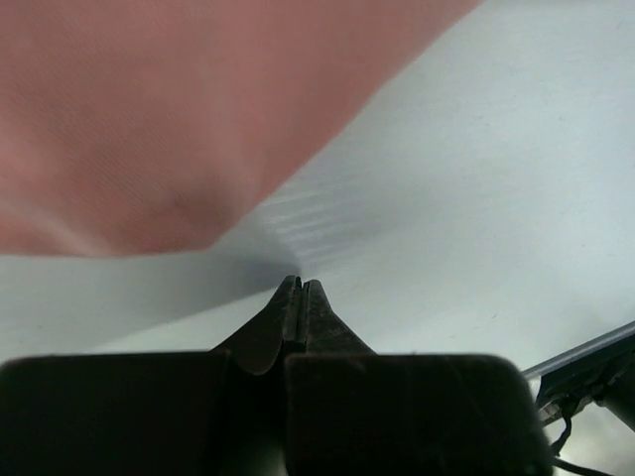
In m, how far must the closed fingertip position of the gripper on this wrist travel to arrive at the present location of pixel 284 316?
0.047

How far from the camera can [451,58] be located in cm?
13.1

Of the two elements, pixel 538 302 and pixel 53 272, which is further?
pixel 538 302

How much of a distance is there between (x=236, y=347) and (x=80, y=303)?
74mm

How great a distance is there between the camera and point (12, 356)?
0.126 metres

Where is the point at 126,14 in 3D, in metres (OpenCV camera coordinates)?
(-0.048, -0.057, 0.095)

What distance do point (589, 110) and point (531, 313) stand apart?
0.130m

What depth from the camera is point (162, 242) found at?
13.0cm

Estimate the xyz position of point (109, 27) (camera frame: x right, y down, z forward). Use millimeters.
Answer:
(-53, -54, 96)

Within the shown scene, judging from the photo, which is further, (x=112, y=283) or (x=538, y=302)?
(x=538, y=302)

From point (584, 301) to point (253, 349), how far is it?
0.273 m

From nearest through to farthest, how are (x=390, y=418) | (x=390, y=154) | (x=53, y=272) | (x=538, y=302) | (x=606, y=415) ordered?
(x=390, y=418) → (x=53, y=272) → (x=390, y=154) → (x=538, y=302) → (x=606, y=415)

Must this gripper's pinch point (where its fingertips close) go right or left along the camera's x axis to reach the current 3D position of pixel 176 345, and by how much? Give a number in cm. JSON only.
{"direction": "left", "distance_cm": 5.0}

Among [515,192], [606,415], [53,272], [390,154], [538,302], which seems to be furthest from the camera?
[606,415]

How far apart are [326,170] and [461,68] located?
5.9 cm

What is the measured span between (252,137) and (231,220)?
0.029 metres

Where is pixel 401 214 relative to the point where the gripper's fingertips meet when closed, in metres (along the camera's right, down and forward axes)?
(0.039, -0.028, 0.010)

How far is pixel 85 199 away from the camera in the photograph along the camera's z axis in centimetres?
12.0

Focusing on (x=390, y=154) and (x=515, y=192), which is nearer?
(x=390, y=154)

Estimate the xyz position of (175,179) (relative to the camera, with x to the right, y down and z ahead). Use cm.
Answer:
(-4.7, -2.1, 12.6)

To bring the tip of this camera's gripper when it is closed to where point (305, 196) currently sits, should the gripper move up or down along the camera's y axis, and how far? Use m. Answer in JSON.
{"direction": "up", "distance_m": 0.033}

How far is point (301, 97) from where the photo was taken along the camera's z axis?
0.122m

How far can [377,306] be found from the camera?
183 mm

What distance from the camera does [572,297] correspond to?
0.257 m

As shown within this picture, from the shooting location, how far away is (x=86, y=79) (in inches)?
4.11

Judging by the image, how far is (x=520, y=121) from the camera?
0.517 feet

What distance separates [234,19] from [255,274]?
8.4 cm
